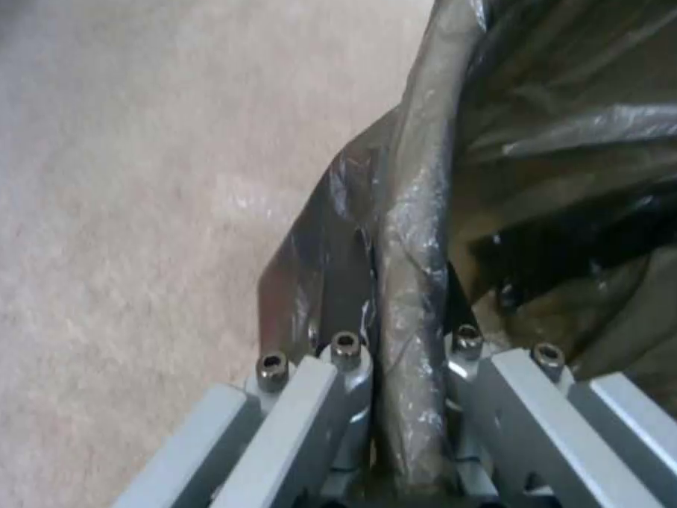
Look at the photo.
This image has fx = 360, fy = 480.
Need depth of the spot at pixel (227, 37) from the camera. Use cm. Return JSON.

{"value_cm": 50.3}

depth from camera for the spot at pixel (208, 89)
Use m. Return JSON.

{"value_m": 0.460}

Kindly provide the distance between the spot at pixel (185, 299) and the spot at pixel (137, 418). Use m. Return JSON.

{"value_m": 0.087}

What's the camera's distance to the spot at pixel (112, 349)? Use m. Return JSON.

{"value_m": 0.317}

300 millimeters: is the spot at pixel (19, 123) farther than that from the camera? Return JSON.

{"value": true}

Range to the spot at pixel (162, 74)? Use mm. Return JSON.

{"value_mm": 456}

